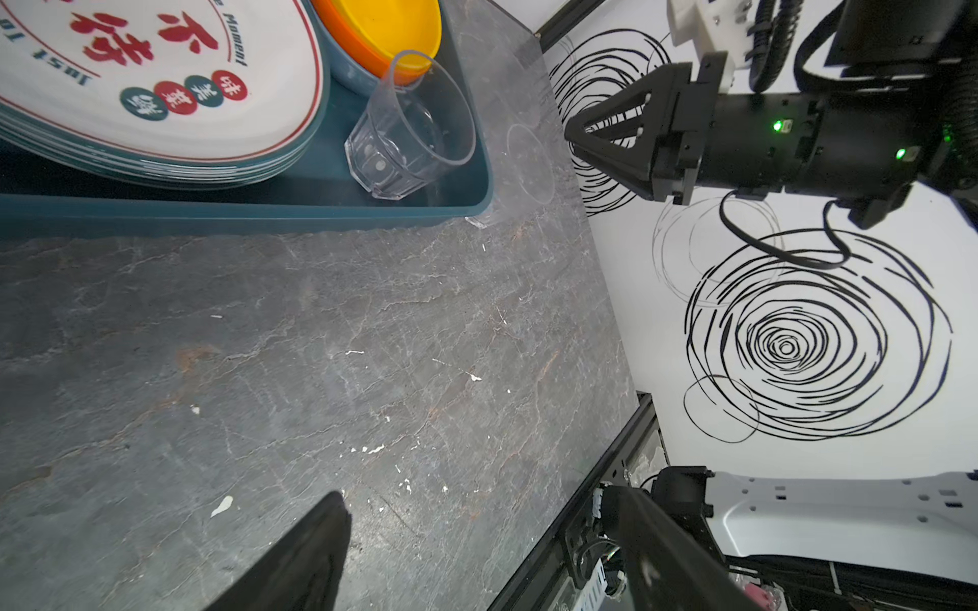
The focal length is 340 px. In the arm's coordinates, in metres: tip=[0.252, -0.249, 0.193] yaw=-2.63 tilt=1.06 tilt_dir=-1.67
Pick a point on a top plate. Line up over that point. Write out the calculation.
Top plate: at (191, 81)
Spot straight below the gripper: (269, 469)
Offset right in the picture ≈ -0.086 m
Offset up in the picture ≈ 0.206 m
Picture right, in the arm's axes = (cos(yaw), sin(yaw)) = (cos(-2.63), sin(-2.63)) = (-0.872, -0.490)
Picture up, in the arm's axes = (-sin(yaw), cos(yaw)) = (0.490, -0.872)
Move = offset right * picture right + offset up * picture up = -0.086 * (-0.872, -0.490) + 0.206 * (0.490, -0.872) = (0.176, -0.137) m
Target = tip + move = (0.252, -0.249) + (0.176, -0.137) = (0.428, -0.386) m
Length of the move = sqrt(0.176^2 + (-0.137)^2) = 0.223 m
Lined up already (within 0.02 m)? 0.223 >= 0.02, so no
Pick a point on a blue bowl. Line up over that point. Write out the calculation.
Blue bowl: at (351, 75)
Spot straight below the gripper: (269, 469)
Offset right in the picture ≈ -0.001 m
Offset up in the picture ≈ 0.283 m
Picture right, in the arm's axes = (cos(yaw), sin(yaw)) = (cos(-2.63), sin(-2.63)) = (-0.872, -0.490)
Picture up, in the arm's axes = (-sin(yaw), cos(yaw)) = (0.490, -0.872)
Move = offset right * picture right + offset up * picture up = -0.001 * (-0.872, -0.490) + 0.283 * (0.490, -0.872) = (0.140, -0.246) m
Target = tip + move = (0.252, -0.249) + (0.140, -0.246) = (0.392, -0.495) m
Length of the move = sqrt(0.140^2 + (-0.246)^2) = 0.283 m
Lined up already (within 0.02 m)? 0.283 >= 0.02, so no
